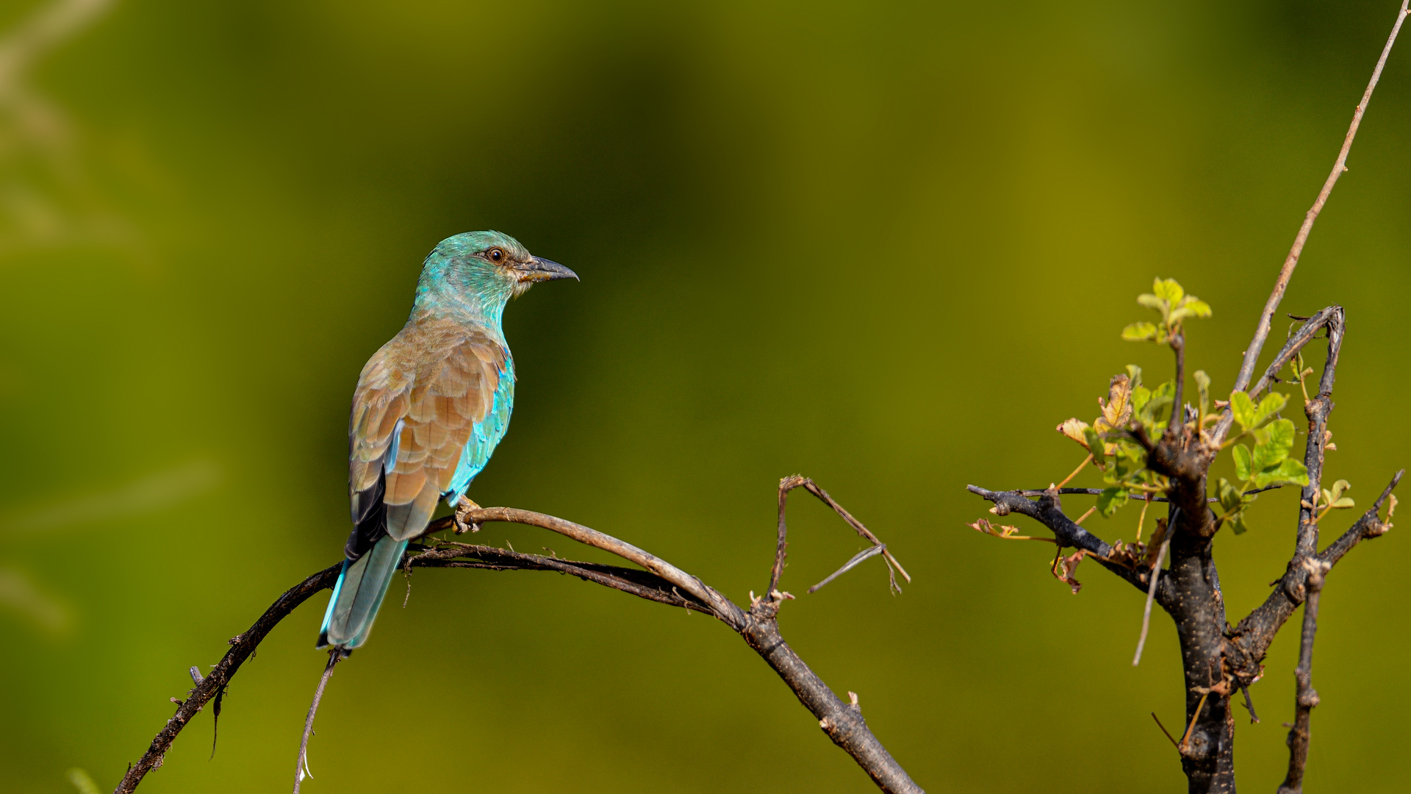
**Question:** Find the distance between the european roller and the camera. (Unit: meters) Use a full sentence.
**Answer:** The depth at the european roller is 0.815 meters.

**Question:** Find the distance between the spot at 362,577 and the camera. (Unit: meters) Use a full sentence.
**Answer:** The depth at the spot at 362,577 is 0.697 meters.

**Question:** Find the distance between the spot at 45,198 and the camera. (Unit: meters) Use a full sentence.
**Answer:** The depth at the spot at 45,198 is 1.166 meters.

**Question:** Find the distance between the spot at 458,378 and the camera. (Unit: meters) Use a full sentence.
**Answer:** The depth at the spot at 458,378 is 0.854 meters.

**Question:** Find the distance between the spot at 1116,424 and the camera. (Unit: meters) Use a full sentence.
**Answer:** The depth at the spot at 1116,424 is 0.446 meters.

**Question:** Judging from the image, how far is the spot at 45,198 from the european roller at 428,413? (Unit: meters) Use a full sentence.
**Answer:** The Euclidean distance from the spot at 45,198 to the european roller at 428,413 measures 0.561 meters.

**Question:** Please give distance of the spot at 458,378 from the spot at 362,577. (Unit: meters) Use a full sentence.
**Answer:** The vector from the spot at 458,378 to the spot at 362,577 has a length of 0.189 meters.

